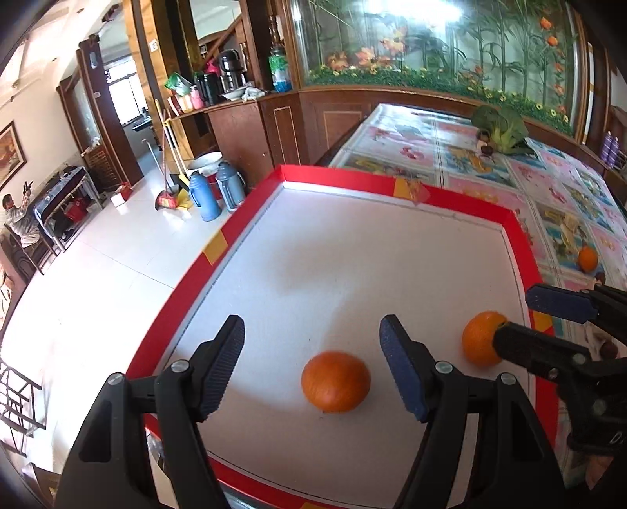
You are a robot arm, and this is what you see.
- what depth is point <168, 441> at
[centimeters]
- I'd estimate 3.9 cm.
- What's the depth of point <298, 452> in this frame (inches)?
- I'd estimate 3.7 in.
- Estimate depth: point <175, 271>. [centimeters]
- The camera is 126.4 cm from point <175, 271>.
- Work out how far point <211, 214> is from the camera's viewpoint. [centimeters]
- Close to 151.3 cm.
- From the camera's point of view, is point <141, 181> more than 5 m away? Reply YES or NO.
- NO.
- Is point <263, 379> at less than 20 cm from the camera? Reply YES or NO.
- YES.
